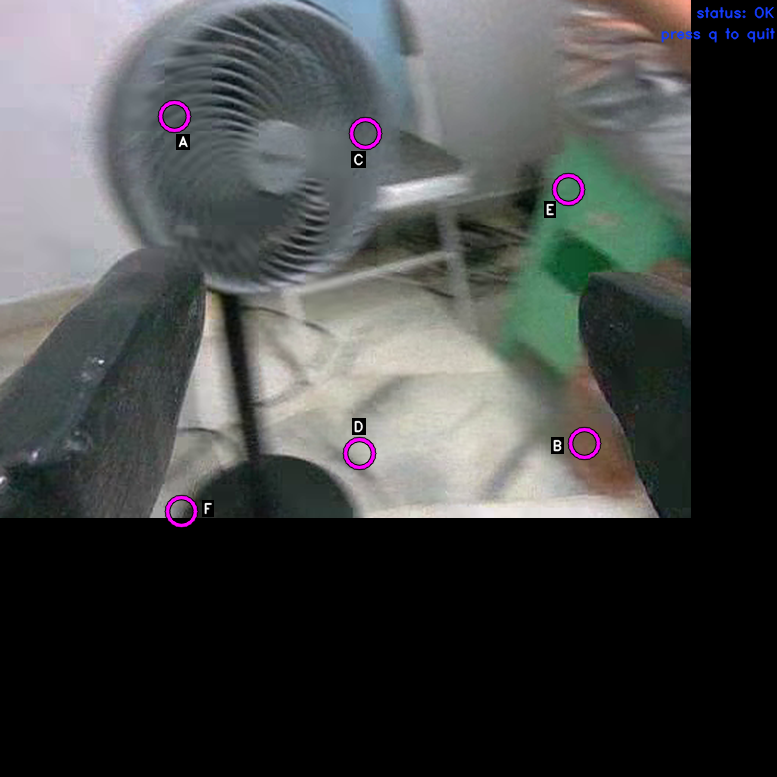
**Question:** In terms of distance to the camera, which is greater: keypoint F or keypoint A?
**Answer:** keypoint F

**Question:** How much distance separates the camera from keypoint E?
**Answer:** 98.5cm

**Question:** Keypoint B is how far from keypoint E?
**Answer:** 41.4cm

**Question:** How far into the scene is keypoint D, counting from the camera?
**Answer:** 104.3cm

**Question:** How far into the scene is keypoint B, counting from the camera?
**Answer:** 95.5cm

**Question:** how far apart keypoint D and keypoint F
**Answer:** 30.3cm

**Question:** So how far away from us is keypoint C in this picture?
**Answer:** 57.0cm

